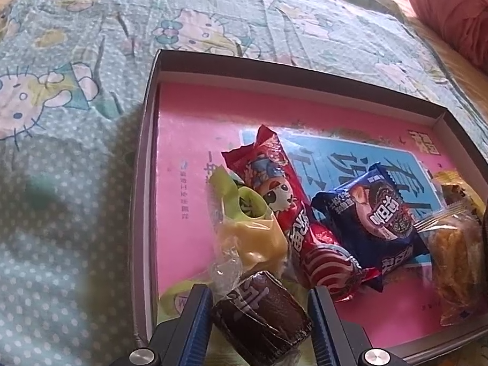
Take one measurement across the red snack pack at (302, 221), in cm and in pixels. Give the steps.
True size ≈ 9.9 cm
Endpoints: (245, 145), (354, 291)
Size in the image = √((354 − 245)² + (291 − 145)²) = 182 px
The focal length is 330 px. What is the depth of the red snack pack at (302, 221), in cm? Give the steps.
Depth = focal length × true size ÷ size in the image = 330 × 9.9 ÷ 182 = 18.0 cm
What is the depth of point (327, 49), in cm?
36.6
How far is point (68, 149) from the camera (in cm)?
16.8
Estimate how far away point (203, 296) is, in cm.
10.9
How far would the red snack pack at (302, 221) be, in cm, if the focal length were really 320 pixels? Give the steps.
Depth = focal length × true size ÷ size in the image = 320 × 9.9 ÷ 182 = 17.4 cm
